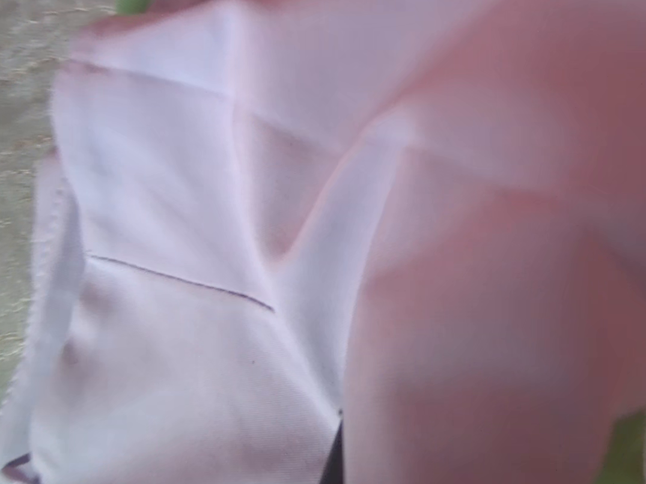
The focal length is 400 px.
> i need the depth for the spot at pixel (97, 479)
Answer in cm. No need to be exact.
13 centimetres
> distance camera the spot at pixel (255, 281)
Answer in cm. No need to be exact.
12 centimetres
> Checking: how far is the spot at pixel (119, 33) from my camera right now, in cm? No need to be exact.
11 centimetres
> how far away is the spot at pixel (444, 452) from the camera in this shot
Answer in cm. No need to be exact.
8 centimetres
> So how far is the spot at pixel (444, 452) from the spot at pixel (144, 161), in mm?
101 millimetres
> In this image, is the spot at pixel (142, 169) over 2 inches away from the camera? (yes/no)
Yes
